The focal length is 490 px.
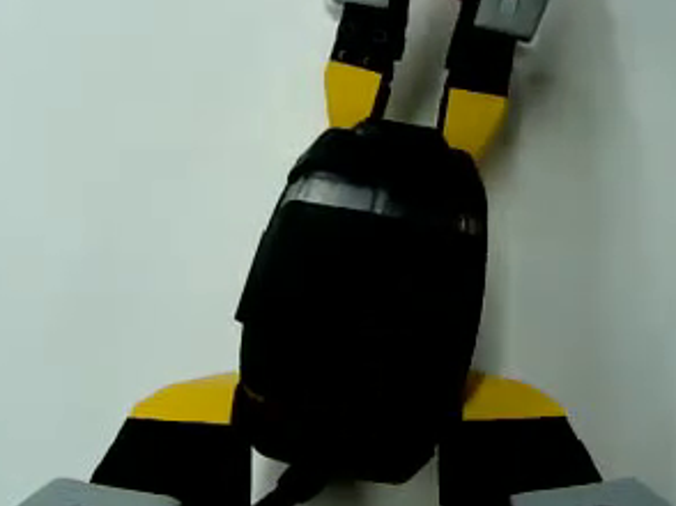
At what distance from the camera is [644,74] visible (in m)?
0.210

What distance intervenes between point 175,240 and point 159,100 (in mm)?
74

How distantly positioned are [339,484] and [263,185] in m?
0.113

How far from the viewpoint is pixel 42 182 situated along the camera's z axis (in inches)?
7.44

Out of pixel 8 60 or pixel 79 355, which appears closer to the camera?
pixel 79 355

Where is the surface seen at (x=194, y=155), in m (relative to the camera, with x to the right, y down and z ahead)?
(-0.060, -0.039, 0.193)

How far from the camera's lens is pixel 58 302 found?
16.7 cm

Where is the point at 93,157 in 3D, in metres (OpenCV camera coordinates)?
(-0.109, -0.038, 0.194)

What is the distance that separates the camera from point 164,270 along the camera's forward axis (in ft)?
0.567

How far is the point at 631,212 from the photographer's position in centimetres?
17.8

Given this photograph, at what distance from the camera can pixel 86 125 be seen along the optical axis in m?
0.202

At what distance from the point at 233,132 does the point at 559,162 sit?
0.457 ft

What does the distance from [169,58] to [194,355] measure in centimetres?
14.6

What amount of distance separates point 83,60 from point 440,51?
0.614ft

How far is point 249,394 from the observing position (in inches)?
3.73

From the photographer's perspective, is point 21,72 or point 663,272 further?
point 21,72

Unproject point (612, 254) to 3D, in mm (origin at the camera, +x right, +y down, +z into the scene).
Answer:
(107, 5, 170)

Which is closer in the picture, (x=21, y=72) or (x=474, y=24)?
(x=474, y=24)

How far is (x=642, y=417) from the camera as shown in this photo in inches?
5.67

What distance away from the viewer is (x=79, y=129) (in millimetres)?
201

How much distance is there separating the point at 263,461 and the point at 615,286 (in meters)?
0.139
